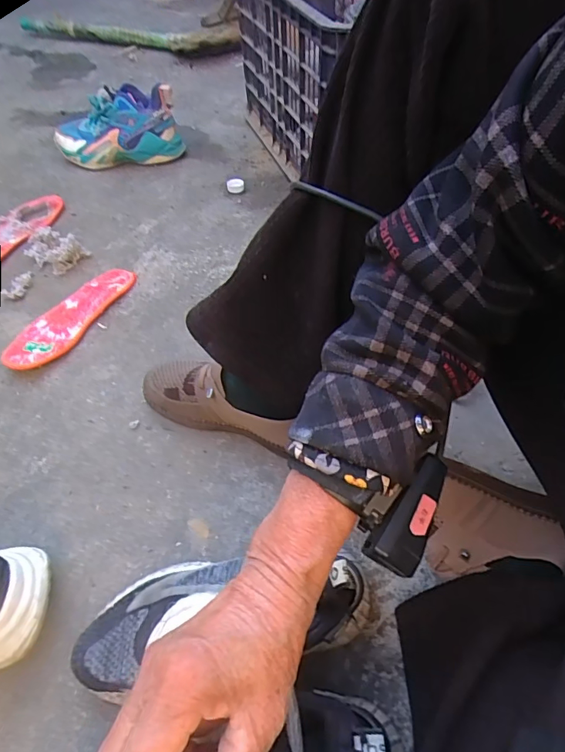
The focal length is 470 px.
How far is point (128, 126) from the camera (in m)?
0.821
